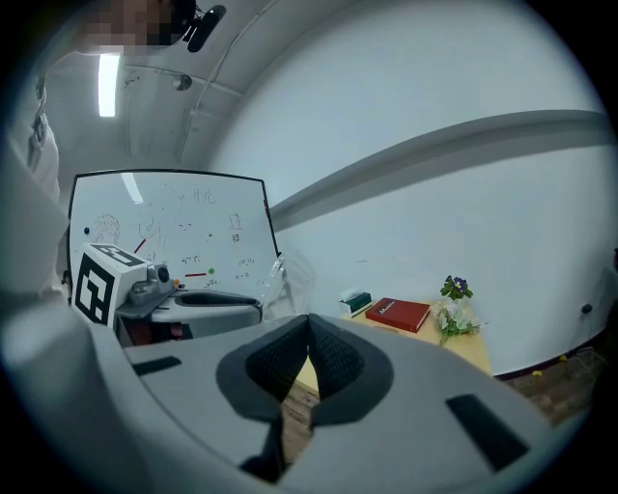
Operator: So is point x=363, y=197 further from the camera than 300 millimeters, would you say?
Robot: yes
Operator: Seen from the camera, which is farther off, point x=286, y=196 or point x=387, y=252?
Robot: Probably point x=286, y=196.
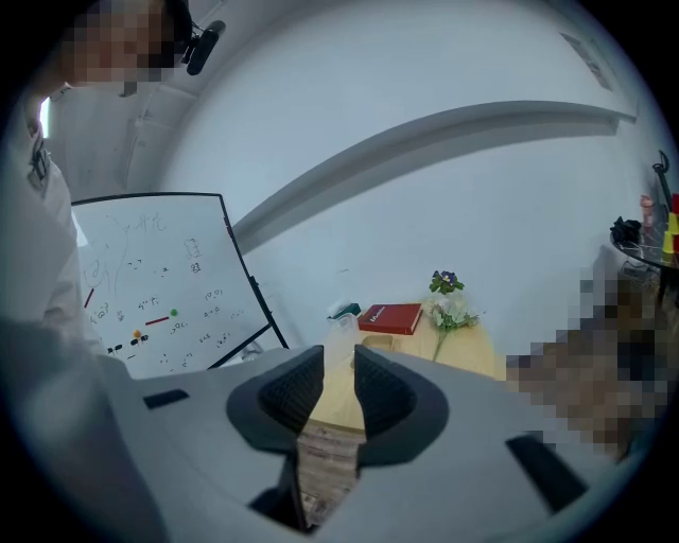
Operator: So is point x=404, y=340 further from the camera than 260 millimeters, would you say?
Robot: yes
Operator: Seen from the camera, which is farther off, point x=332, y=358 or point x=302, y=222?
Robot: Probably point x=302, y=222.
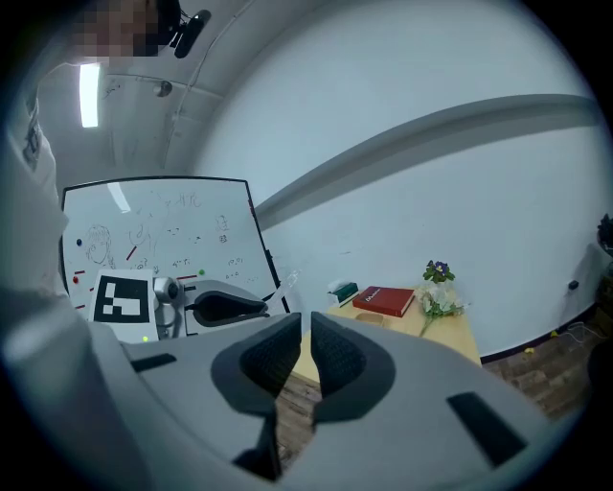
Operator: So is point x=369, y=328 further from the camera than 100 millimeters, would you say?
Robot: no
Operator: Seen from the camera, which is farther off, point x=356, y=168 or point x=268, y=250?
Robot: Probably point x=268, y=250.
